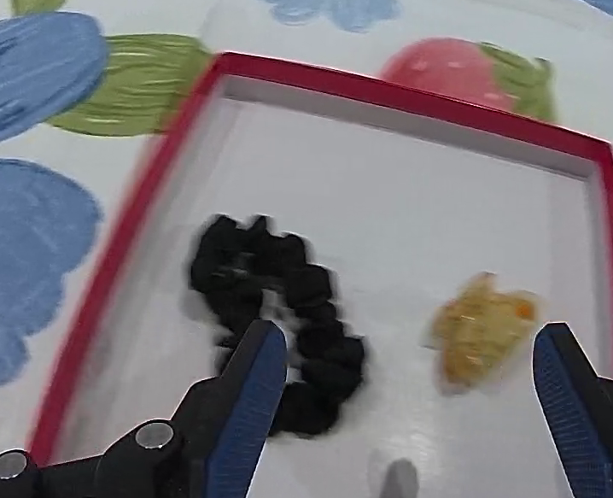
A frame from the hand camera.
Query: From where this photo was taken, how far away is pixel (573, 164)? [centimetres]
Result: 25.3 centimetres
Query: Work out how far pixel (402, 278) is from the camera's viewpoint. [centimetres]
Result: 22.4 centimetres
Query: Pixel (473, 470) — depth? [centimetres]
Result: 18.3 centimetres
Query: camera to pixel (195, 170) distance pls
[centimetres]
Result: 24.3 centimetres
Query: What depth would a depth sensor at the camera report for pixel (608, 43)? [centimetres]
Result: 29.9 centimetres
